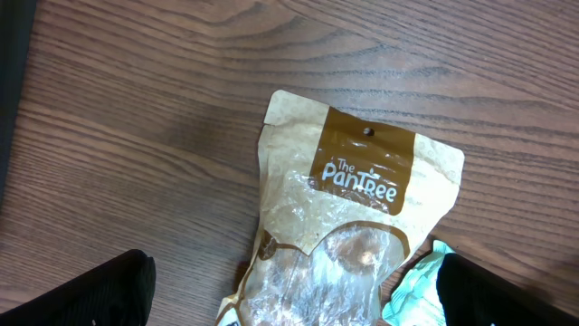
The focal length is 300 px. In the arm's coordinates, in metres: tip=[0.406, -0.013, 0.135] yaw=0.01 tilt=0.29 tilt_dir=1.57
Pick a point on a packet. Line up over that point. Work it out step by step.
Packet: pixel (360, 177)
Spot straight below the gripper: (289, 184)
Error right in the image: about 0.049 m
Error up in the image: about 0.006 m
Image right, in the arm's axes = (cos(yaw), sin(yaw)) = (cos(0.01), sin(0.01)) = (1.000, 0.010)
Image up, in the arm's axes = (-sin(yaw), cos(yaw)) = (-0.010, 1.000)
Move = error right * image right + error up * image up = 0.049 * (1.000, 0.010) + 0.006 * (-0.010, 1.000) = (0.049, 0.006) m
Goal = tip + move = (0.406, -0.013) + (0.049, 0.006) = (0.455, -0.007) m
Distance to move = sqrt(0.049^2 + 0.006^2) = 0.049 m
Lined up to begin with (within 0.02 m)? 0.049 >= 0.02, so no
